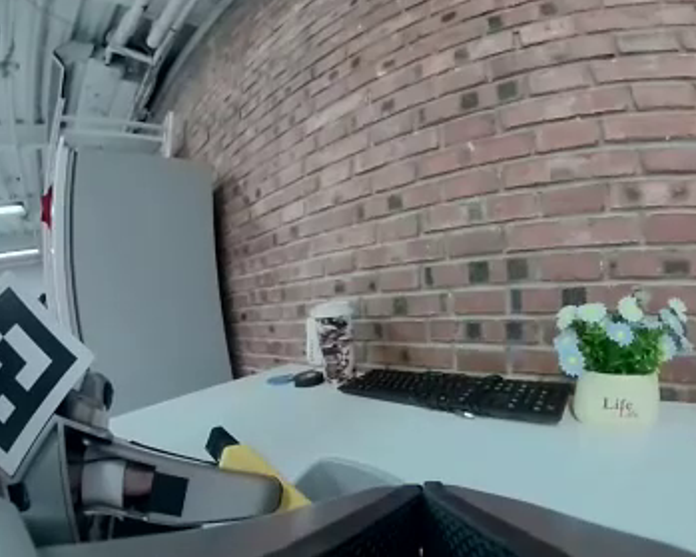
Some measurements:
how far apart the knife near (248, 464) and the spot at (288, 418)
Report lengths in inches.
13.7 in.
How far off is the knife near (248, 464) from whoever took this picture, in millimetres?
176 mm.
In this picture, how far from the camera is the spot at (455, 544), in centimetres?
6.5 cm.
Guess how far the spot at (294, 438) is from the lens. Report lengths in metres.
0.418 m.
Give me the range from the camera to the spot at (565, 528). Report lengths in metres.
0.051 m.
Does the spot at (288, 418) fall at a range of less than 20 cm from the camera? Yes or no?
No.
